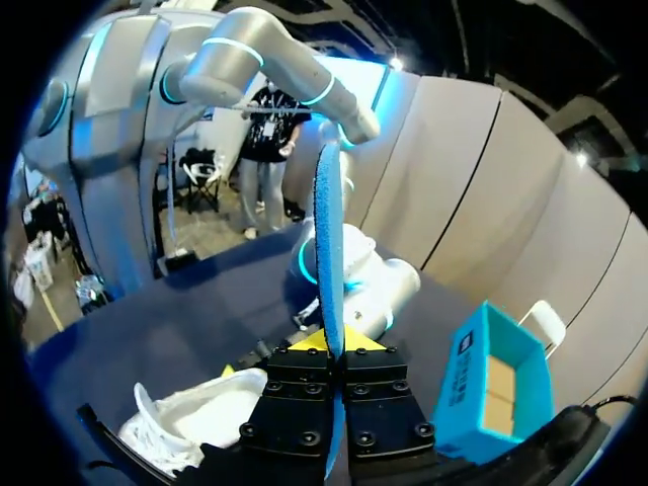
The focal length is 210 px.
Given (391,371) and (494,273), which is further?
(494,273)

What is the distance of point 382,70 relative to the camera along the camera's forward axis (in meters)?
1.299

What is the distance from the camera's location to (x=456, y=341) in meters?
0.469

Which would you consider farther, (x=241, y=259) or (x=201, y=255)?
(x=201, y=255)

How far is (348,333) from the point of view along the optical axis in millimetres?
108

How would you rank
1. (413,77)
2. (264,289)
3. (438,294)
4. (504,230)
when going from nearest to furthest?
(264,289) < (438,294) < (504,230) < (413,77)

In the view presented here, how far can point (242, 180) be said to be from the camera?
1.625 metres

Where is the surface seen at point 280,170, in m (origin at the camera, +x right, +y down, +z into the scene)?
(-0.468, -0.645, 1.621)

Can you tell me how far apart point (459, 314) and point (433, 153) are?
1.215 metres

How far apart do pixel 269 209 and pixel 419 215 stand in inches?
48.77

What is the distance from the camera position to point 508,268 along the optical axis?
132.2 cm

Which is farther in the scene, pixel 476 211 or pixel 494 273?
pixel 494 273

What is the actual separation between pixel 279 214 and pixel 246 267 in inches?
55.37

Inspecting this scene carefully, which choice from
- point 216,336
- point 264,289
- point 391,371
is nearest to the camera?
point 391,371

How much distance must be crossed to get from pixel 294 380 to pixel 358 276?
11.18 inches

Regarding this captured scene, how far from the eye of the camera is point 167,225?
5.226 feet

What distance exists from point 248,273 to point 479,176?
141.3cm

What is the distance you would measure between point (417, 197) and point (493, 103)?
951 mm

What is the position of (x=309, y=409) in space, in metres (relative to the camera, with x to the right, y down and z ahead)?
(-0.010, 0.056, 0.058)

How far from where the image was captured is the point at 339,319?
0.089 m

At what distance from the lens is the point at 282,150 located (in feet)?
4.878

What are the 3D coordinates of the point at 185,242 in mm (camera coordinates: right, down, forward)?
(-1332, -60, 1521)

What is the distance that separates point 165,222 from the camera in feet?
5.301
